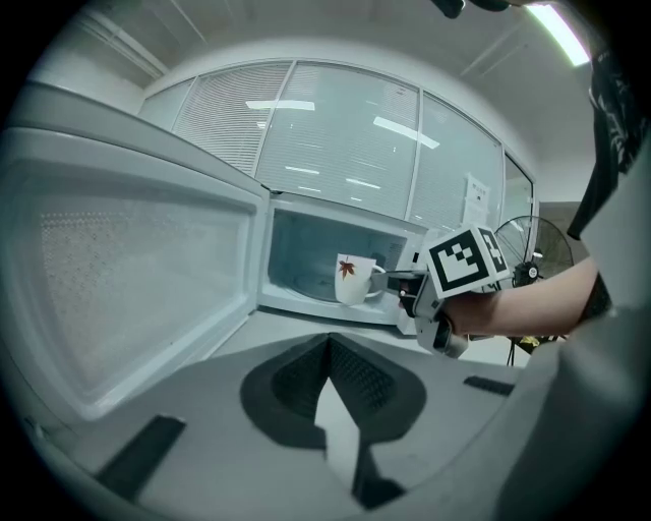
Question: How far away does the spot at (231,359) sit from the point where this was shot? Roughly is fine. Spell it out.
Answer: six centimetres

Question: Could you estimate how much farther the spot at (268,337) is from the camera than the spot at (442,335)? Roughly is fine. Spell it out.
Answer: eight centimetres

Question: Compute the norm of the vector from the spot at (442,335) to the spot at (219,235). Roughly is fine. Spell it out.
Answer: thirty-one centimetres

